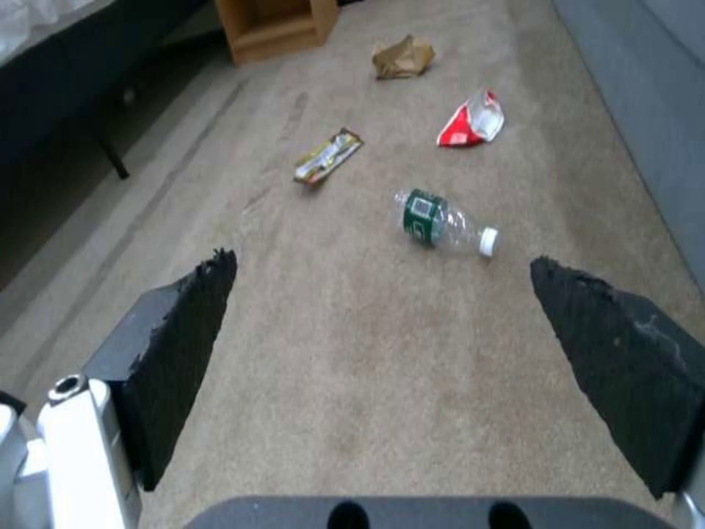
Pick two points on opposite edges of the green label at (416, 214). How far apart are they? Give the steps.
True size ≈ 4.6 cm
Endpoints: (405, 211), (432, 219)
Size in the image = sqrt((432 - 405)^2 + (219 - 211)^2) = 28 px
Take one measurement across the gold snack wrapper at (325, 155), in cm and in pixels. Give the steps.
True size ≈ 6.5 cm
Endpoints: (319, 147), (334, 169)
Size in the image = sqrt((334 - 319)^2 + (169 - 147)^2) = 27 px
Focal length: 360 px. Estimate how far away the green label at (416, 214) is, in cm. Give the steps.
Distance from the camera = focal length * true size / size in the image = 360 * 4.6 / 28 = 59.1 cm
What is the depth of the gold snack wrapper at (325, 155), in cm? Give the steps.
Distance from the camera = focal length * true size / size in the image = 360 * 6.5 / 27 = 86.7 cm
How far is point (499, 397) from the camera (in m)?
0.429
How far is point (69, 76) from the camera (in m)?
0.933
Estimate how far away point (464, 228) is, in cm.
56.4
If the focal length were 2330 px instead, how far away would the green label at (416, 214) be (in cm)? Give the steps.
Distance from the camera = focal length * true size / size in the image = 2330 * 4.6 / 28 = 382.8 cm
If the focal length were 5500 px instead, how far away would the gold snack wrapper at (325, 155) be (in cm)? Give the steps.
Distance from the camera = focal length * true size / size in the image = 5500 * 6.5 / 27 = 1324.1 cm
